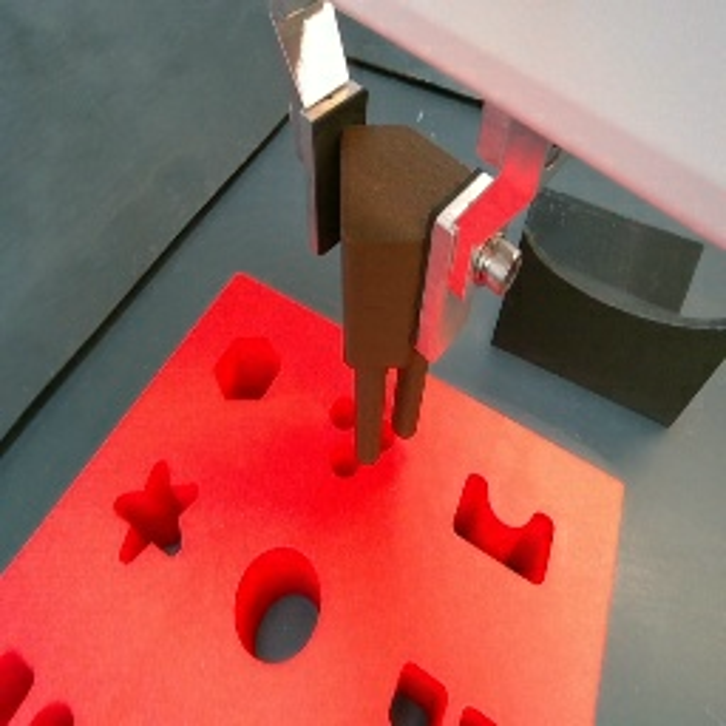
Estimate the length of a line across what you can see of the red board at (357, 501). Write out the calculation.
True size ≈ 25.5 cm
Edges: (63, 501), (619, 501)
Apparent size = 619 - 63 = 556 px
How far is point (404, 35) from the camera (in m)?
0.080
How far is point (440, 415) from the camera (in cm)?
22.4
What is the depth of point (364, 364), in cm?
14.0
